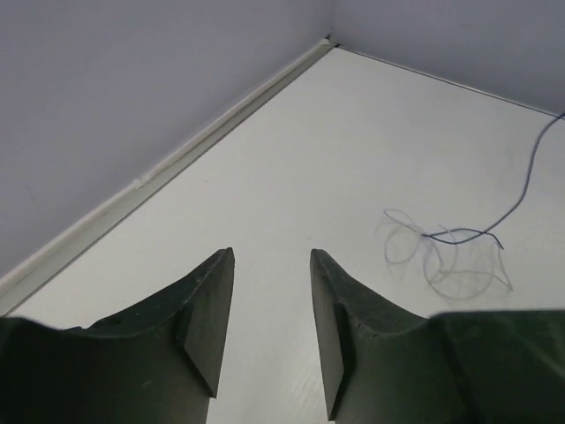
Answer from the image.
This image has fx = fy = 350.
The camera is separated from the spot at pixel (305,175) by 46 centimeters.
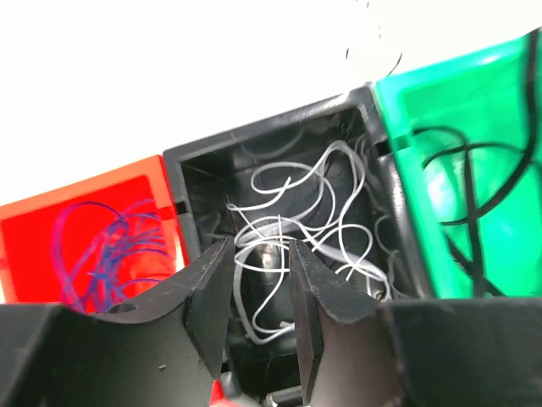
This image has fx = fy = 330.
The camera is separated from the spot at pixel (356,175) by 24 centimeters.
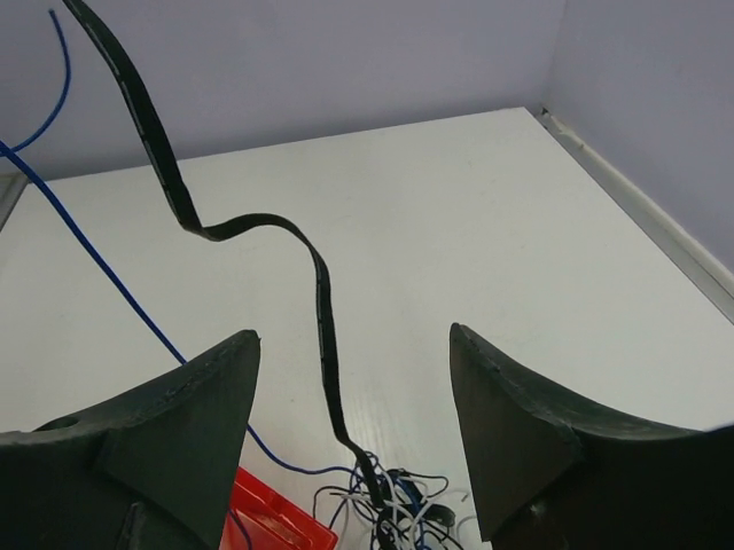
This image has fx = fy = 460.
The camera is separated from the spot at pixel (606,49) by 54 centimeters.
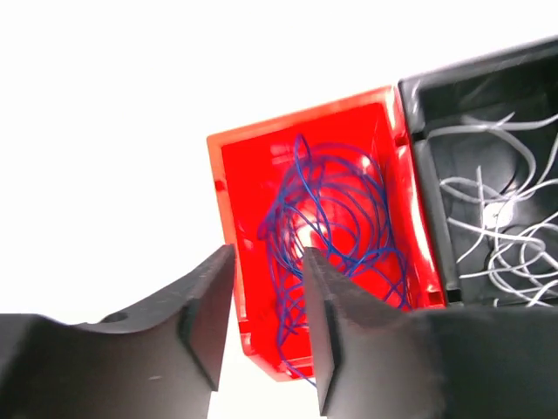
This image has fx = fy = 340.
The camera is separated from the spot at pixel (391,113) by 20 centimeters.
